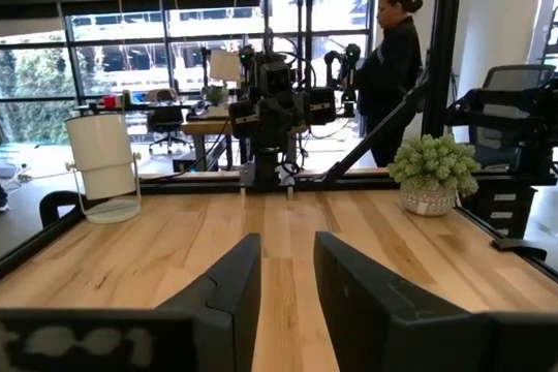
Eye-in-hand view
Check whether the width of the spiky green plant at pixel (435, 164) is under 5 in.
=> Yes
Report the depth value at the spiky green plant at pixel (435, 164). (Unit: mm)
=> About 560 mm.
